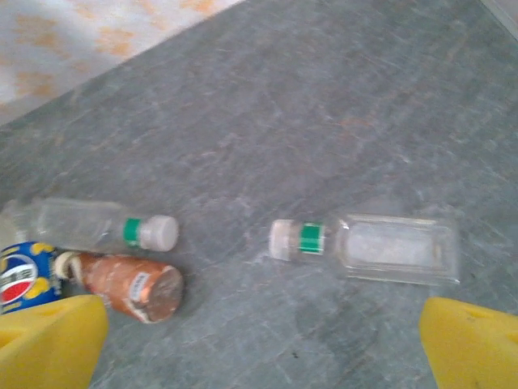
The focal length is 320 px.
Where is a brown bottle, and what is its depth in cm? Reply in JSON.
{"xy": [141, 288], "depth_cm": 30.4}
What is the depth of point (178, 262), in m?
0.37
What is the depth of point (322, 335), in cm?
31.0
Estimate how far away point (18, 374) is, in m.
0.06
